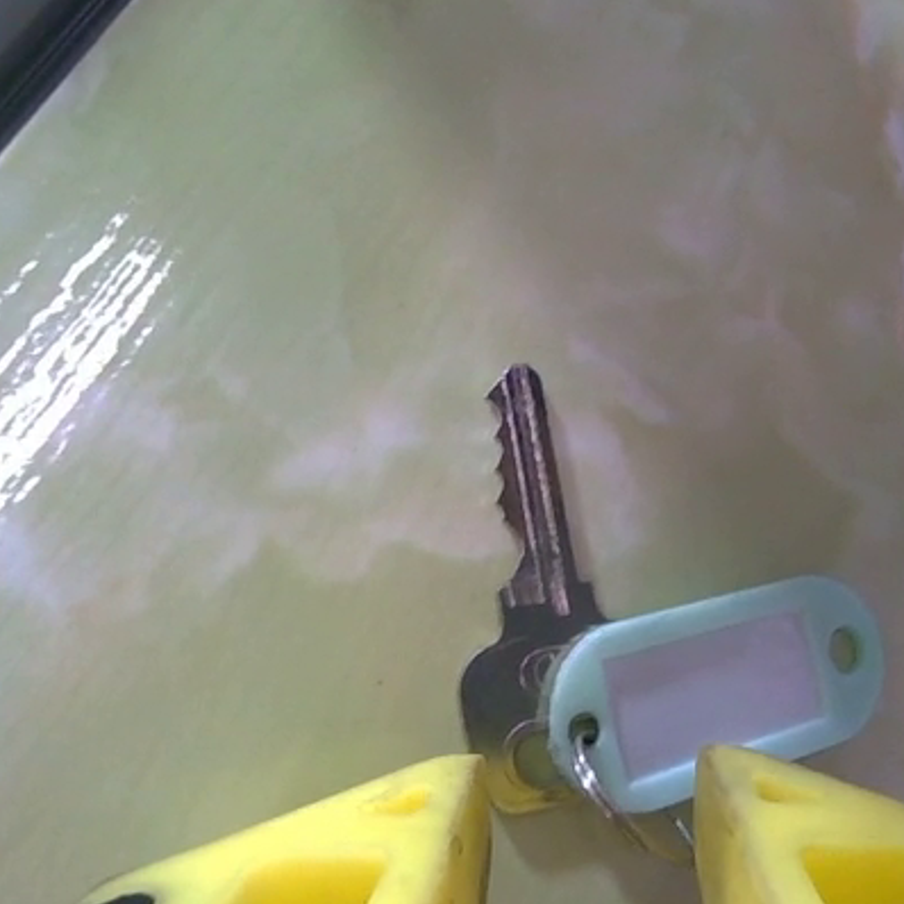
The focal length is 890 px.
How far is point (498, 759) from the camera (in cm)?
10.2
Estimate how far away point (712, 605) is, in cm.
11.4
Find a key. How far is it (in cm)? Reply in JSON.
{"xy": [548, 603], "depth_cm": 10.8}
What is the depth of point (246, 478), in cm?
10.0
